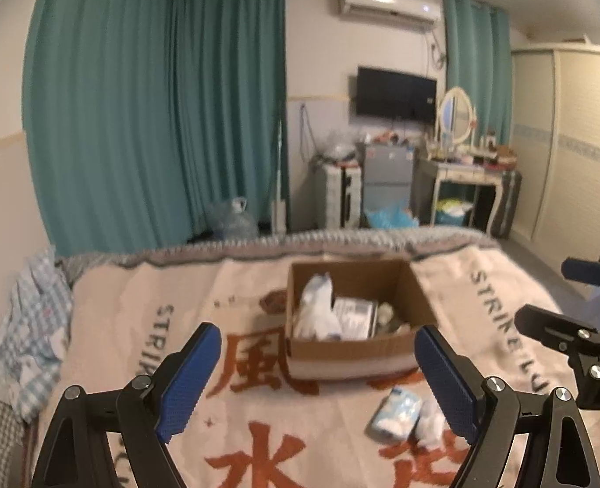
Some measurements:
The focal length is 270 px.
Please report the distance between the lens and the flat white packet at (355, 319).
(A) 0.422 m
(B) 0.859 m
(A)
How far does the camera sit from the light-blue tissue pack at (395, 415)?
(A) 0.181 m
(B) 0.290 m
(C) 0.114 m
(B)
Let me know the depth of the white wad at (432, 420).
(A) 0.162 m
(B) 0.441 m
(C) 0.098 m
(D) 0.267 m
(D)
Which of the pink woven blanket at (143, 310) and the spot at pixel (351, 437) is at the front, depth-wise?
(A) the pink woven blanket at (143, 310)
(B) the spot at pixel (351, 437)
(B)
